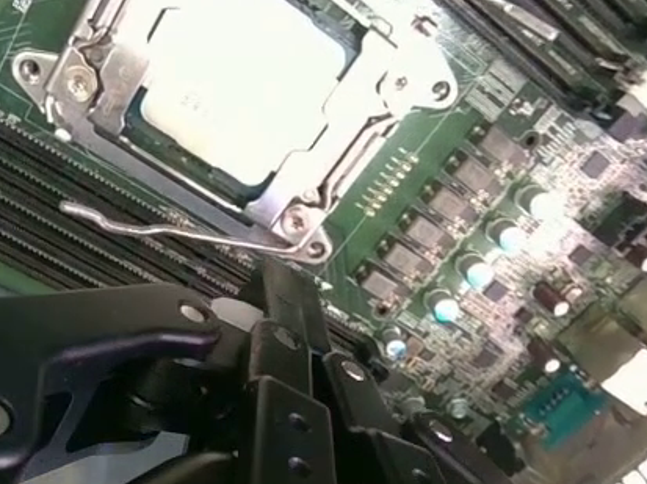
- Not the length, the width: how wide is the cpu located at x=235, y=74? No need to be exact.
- 5cm
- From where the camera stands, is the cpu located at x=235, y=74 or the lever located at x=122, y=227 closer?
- the cpu
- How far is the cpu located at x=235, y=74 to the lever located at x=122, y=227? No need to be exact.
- 6cm
